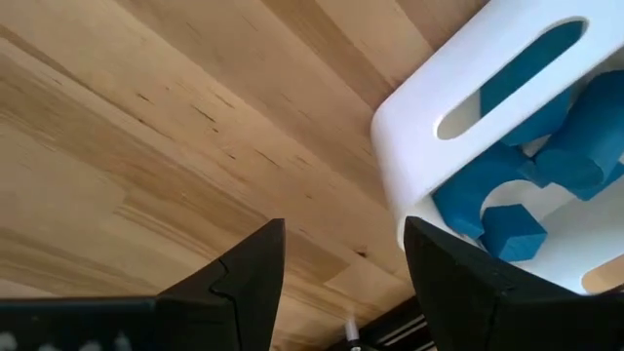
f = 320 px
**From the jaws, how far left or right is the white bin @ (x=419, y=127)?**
34 millimeters right

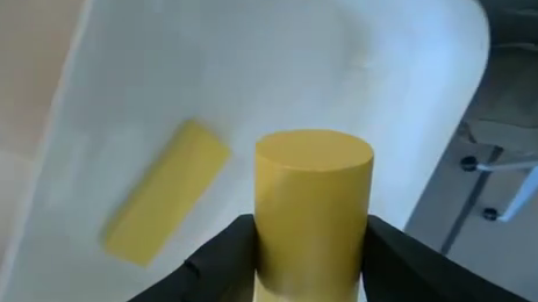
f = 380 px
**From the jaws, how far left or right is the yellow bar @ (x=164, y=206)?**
70 millimeters left

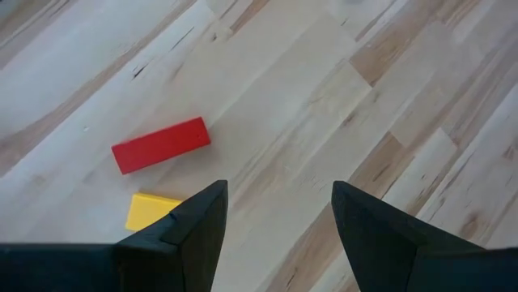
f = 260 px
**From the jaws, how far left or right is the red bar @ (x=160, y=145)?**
93 millimeters left

